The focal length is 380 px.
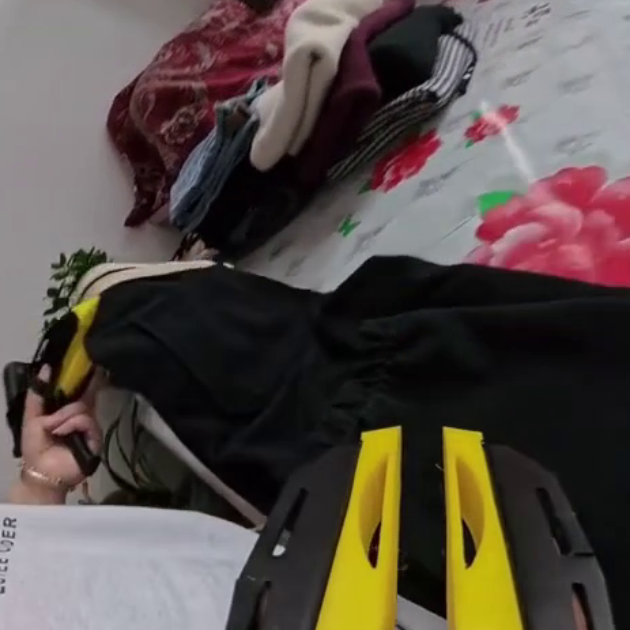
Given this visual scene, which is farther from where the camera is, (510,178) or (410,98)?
(410,98)

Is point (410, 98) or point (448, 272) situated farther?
point (410, 98)

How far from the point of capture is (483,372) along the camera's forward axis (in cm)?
25.0

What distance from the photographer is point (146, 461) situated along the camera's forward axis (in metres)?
1.32

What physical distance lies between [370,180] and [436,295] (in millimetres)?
355

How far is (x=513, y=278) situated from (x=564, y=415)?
0.12m

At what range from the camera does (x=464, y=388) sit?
257 mm

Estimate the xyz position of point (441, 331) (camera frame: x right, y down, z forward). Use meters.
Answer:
(0.094, 0.010, 0.282)

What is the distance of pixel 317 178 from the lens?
710mm

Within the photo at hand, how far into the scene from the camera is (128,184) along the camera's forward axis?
145.8 centimetres

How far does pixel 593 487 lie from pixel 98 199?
168.0cm

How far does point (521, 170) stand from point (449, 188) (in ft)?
0.31

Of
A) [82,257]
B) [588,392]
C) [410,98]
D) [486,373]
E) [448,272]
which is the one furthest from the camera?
[82,257]

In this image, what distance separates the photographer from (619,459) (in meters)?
0.15

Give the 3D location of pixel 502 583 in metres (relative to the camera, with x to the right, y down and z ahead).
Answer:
(0.034, 0.049, 0.053)

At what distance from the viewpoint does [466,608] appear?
0.05 m

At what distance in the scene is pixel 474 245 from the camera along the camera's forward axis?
35.0cm

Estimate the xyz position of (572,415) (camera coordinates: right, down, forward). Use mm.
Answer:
(151, 51, 187)

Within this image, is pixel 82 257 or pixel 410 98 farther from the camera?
pixel 82 257

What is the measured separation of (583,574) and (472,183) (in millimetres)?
423

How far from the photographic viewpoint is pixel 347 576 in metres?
0.06

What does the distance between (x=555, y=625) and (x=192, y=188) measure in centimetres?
86.3

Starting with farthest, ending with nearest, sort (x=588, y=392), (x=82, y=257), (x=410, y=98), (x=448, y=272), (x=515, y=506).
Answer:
1. (x=82, y=257)
2. (x=410, y=98)
3. (x=448, y=272)
4. (x=588, y=392)
5. (x=515, y=506)
